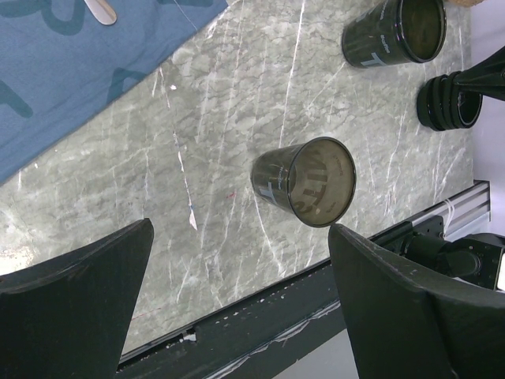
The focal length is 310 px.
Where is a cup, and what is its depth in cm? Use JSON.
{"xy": [308, 179], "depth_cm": 37.3}
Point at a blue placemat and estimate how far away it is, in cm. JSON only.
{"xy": [67, 65], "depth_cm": 26.2}
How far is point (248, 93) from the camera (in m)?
0.355
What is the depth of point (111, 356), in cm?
10.9
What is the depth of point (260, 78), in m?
0.361
